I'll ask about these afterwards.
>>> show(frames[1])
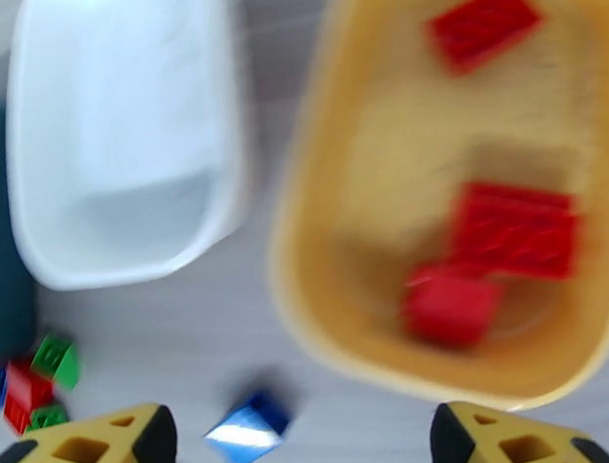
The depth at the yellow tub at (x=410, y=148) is 8 in.
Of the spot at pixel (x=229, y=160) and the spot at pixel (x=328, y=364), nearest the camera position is the spot at pixel (x=229, y=160).
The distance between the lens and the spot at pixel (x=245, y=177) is 9 in.
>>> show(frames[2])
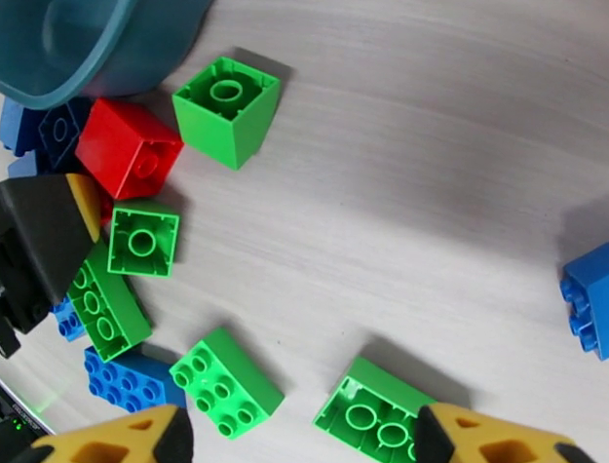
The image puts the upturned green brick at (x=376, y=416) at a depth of 6 in.
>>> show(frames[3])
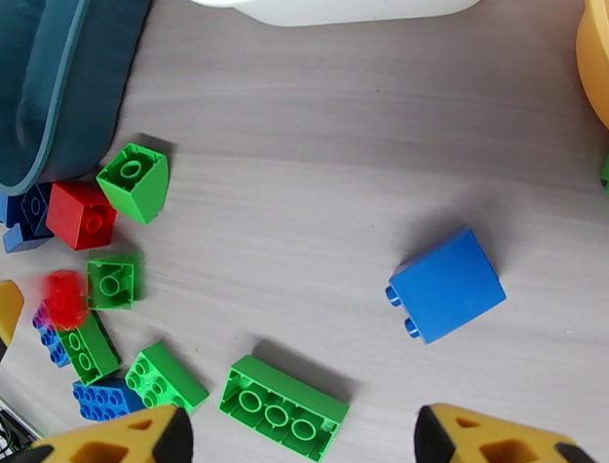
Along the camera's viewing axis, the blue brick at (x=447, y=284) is 6 in out.
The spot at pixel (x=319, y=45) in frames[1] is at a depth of 9 in.
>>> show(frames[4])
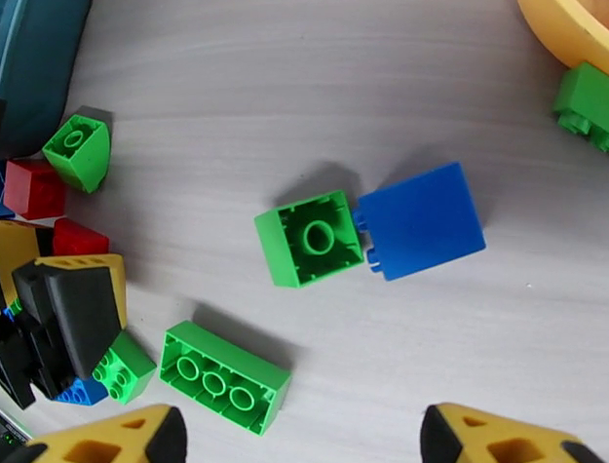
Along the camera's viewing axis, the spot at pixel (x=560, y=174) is 6 in out.
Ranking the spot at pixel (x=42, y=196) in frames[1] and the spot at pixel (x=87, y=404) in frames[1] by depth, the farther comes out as the spot at pixel (x=87, y=404) in frames[1].
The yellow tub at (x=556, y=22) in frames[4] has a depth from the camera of 4 in.
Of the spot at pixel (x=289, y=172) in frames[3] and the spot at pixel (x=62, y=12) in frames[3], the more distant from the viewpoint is the spot at pixel (x=62, y=12) in frames[3].
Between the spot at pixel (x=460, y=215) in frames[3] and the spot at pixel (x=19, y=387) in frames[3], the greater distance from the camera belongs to the spot at pixel (x=19, y=387) in frames[3].
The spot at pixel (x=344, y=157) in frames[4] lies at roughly 7 in from the camera.
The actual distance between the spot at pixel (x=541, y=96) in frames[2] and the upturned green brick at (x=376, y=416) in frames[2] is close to 6 in.
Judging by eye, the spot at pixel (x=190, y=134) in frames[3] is 9 in from the camera.
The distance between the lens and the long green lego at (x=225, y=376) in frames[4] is 7 in.
